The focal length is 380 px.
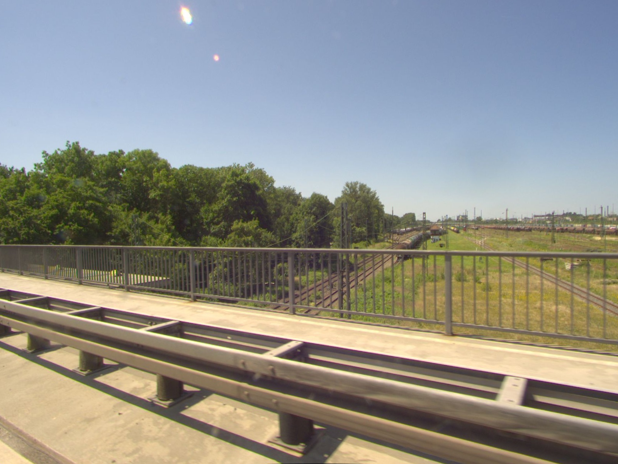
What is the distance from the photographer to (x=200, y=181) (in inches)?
2969

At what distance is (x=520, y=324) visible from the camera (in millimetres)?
35389

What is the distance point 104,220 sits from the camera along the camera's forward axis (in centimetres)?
5493

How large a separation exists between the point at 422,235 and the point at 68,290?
6083 centimetres

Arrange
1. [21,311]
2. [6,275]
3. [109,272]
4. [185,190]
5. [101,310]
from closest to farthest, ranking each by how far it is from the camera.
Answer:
[21,311]
[101,310]
[109,272]
[6,275]
[185,190]

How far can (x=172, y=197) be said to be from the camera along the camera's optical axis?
231 feet

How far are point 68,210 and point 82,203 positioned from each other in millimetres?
5069

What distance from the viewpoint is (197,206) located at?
78442 millimetres

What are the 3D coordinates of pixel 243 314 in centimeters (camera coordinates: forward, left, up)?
(4396, 754, -915)

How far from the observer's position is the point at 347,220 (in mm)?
25629

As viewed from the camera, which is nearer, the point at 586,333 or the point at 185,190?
the point at 586,333

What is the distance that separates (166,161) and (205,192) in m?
9.79

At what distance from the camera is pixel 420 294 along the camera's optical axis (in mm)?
51617

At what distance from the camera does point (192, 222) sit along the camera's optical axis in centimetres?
7754

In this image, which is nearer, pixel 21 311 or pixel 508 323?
pixel 21 311

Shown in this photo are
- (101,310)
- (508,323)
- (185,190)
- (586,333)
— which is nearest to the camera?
(101,310)

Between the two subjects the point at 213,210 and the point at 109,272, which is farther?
the point at 213,210

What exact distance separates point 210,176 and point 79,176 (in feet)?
78.7

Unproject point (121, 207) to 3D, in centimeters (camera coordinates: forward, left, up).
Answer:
(5830, 2857, 355)

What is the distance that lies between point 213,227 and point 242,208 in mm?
6911

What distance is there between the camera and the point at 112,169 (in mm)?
67723

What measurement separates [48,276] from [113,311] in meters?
6.53

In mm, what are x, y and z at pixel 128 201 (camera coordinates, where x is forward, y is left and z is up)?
(65663, 31097, 5040)
